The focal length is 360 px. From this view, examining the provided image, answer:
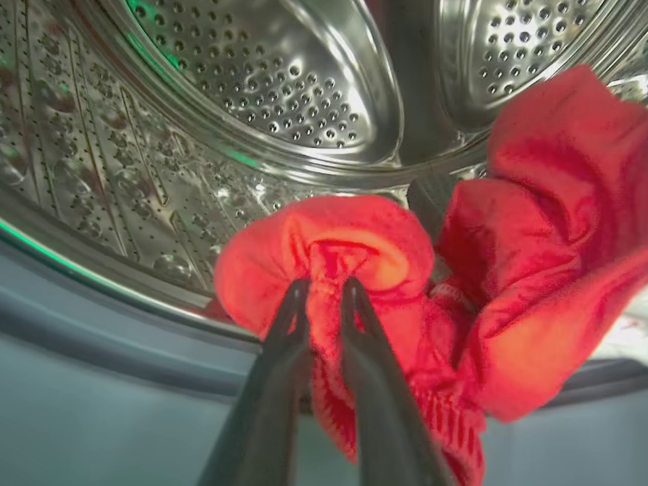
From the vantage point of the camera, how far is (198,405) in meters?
0.15

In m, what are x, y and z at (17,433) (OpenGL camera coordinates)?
(-0.095, -0.059, -0.107)

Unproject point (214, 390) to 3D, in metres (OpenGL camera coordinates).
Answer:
(-0.048, -0.065, -0.157)

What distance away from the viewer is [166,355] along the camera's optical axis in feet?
0.51

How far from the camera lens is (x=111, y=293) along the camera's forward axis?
157mm

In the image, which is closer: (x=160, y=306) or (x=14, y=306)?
(x=14, y=306)

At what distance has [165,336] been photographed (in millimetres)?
161

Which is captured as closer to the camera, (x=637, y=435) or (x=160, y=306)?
(x=637, y=435)

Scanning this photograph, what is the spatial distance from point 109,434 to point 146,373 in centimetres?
2.6

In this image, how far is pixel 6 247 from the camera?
13.1cm

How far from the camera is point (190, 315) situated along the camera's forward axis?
17.3 cm

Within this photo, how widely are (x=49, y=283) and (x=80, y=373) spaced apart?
1.51 inches

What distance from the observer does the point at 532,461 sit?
13.2 cm

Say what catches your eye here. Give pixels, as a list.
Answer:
- clothes [556, 232]
- shiny steel drum [266, 72]
- matte grey rubber ring [54, 321]

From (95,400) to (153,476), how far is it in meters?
0.04

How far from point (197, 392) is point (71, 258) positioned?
0.08 metres

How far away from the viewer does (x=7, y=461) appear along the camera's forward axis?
0.332 feet
